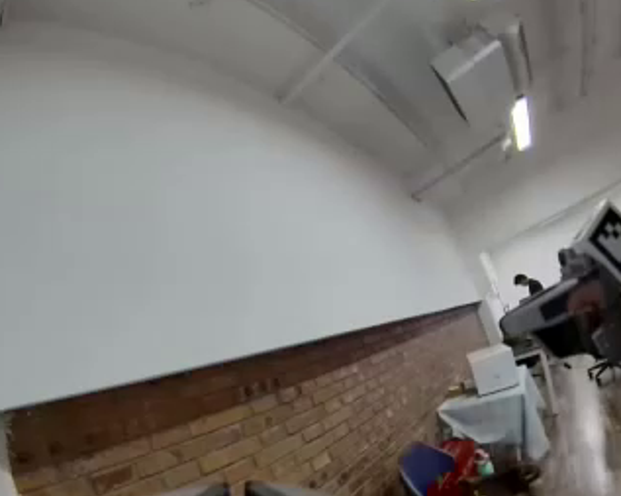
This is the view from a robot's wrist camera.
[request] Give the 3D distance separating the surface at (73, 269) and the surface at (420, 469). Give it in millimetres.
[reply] 1539 mm
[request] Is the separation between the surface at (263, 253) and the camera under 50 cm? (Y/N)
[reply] N
